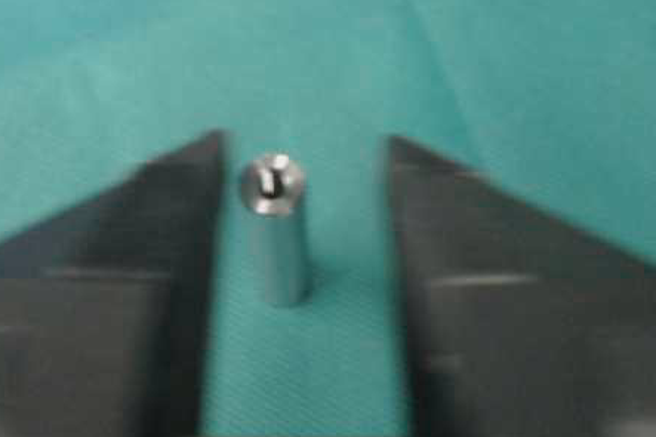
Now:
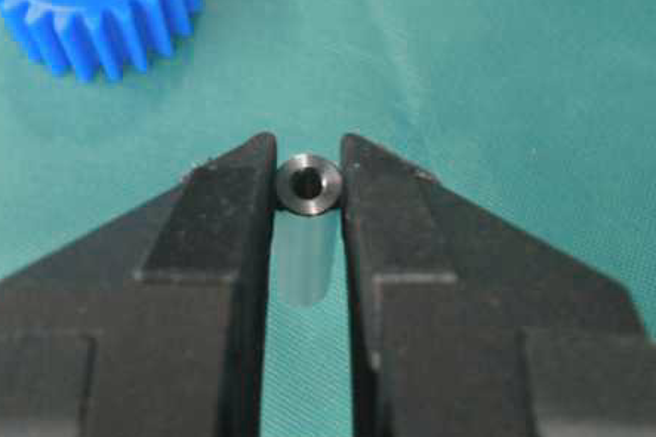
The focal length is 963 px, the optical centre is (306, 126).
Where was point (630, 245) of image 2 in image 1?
[653, 89]
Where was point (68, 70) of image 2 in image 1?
out of view
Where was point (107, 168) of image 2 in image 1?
[23, 9]
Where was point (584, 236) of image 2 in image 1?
[598, 79]
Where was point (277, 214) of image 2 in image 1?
moved
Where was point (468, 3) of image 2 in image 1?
out of view
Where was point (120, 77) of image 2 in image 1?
out of view
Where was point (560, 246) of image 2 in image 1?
[570, 91]
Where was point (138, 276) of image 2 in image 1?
on the gripper
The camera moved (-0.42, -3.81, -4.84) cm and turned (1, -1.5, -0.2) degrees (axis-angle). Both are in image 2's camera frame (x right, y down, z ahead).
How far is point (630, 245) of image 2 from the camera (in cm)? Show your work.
In image 1: (653, 89)
Lens distortion: small
With the camera's turn undone = (653, 89) rotated by (-1, 1.5, 0.2) degrees = (682, 107)
Parallax in y = 107 - 245 = -138 px
Pixels from centre = 107 - 126 = -19 px
Depth = (focal length · move down - pixels from centre · move ahead) / parallax = (963 · (-3.81) - (-19) · (-4.84)) / (-138) = (-3669.03 - 91.96) / (-138) = -3760.99 / (-138) = 27.3 cm
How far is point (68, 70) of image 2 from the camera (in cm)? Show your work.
In image 1: out of view, so can't triangulate
Depth ≈ 31.0 cm
